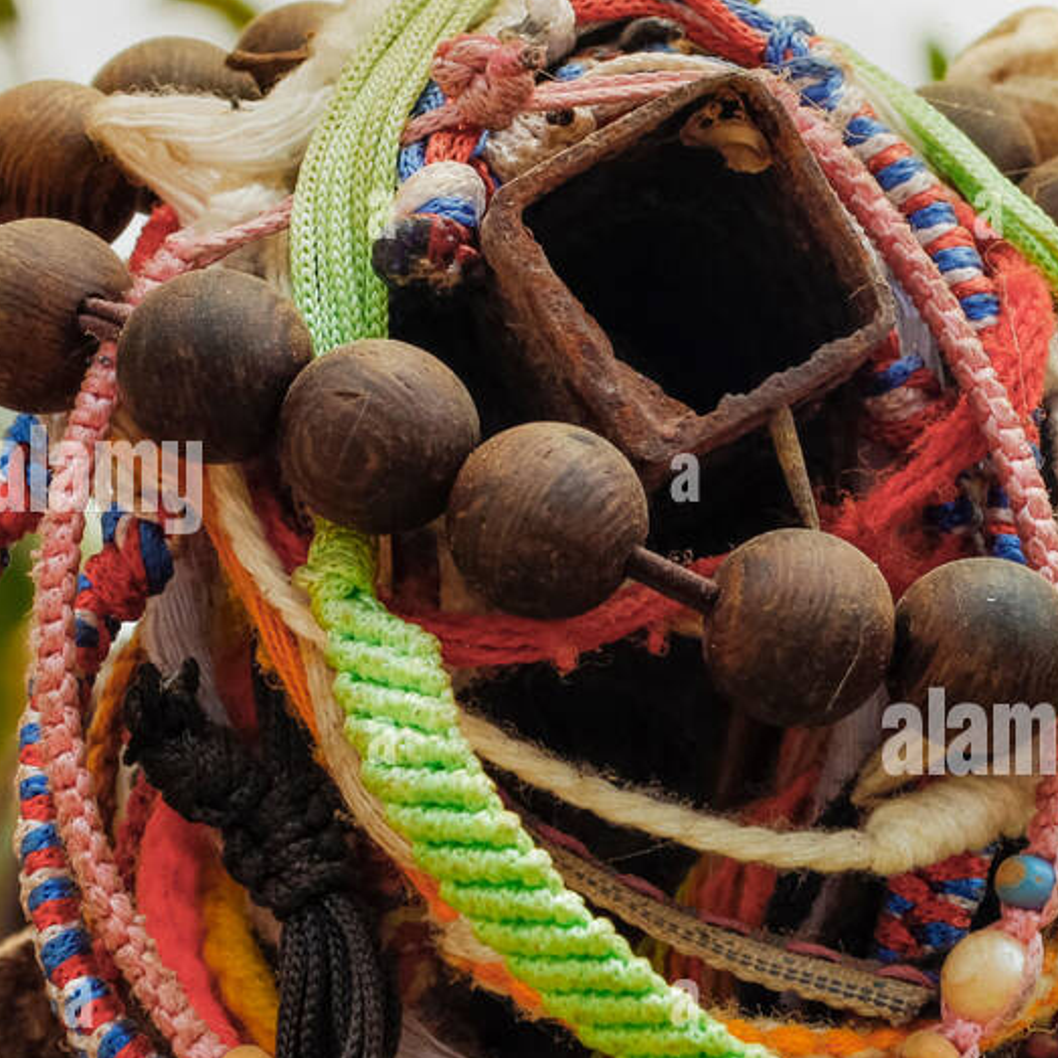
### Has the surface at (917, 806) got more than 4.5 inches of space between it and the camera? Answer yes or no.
yes

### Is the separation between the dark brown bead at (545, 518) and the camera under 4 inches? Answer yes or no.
no

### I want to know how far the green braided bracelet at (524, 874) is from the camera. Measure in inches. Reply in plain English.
The camera is separated from the green braided bracelet at (524, 874) by 7.1 inches.

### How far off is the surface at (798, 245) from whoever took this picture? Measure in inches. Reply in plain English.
Relative to the camera, the surface at (798, 245) sits at a depth of 7.9 inches.

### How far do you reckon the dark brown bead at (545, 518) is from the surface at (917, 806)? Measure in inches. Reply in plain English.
The distance from the dark brown bead at (545, 518) to the surface at (917, 806) is 1.2 inches.

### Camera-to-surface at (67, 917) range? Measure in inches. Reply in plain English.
The surface at (67, 917) lies at roughly 7.9 inches from the camera.

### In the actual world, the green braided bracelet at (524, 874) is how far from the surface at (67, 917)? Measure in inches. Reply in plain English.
distance from the green braided bracelet at (524, 874) to the surface at (67, 917) is roughly 1.5 inches

